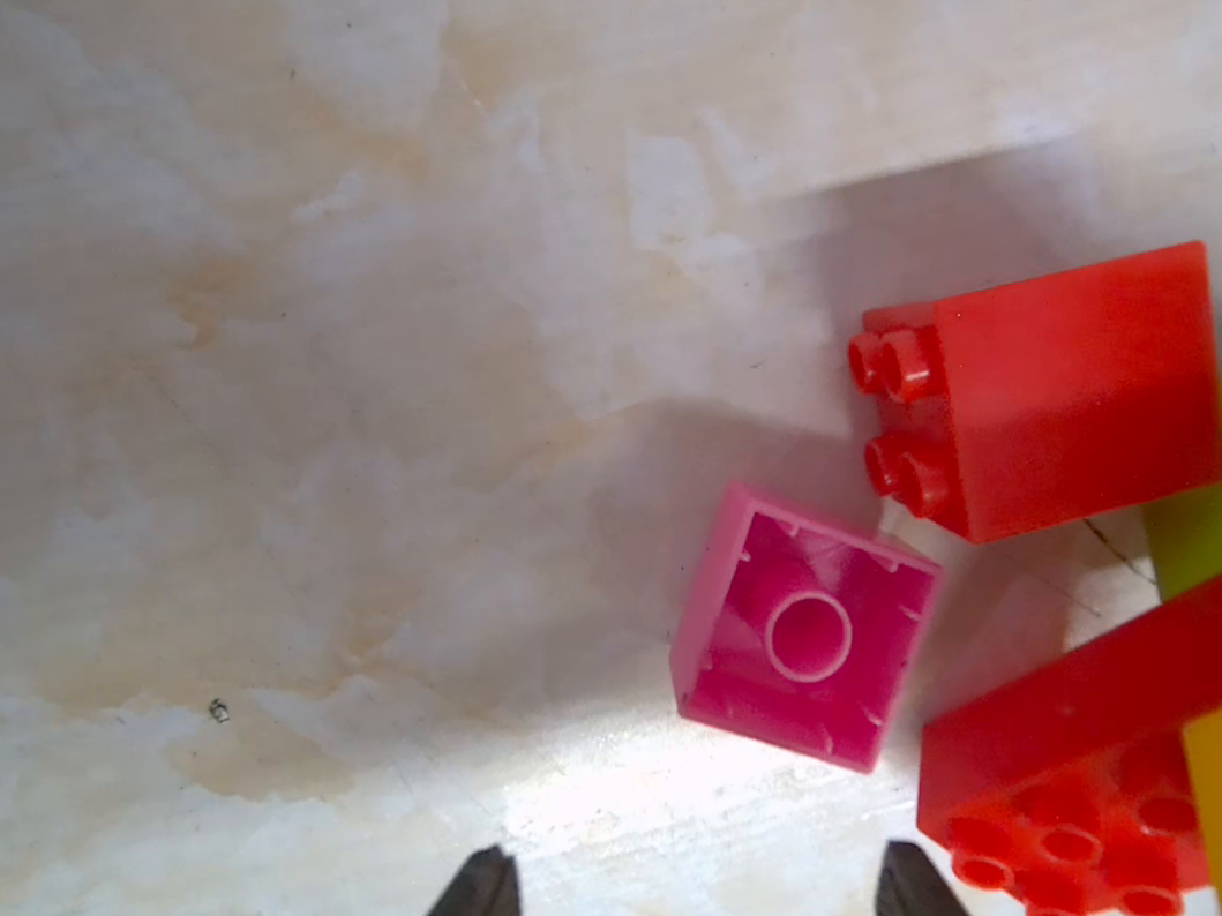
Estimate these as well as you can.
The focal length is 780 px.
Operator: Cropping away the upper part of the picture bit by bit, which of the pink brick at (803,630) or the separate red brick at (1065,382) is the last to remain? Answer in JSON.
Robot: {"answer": "the pink brick"}
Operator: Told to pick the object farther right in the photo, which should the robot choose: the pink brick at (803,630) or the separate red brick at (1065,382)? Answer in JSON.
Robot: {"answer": "the separate red brick"}
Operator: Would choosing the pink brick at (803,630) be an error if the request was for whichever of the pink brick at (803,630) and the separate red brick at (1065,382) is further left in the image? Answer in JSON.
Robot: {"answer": "no"}
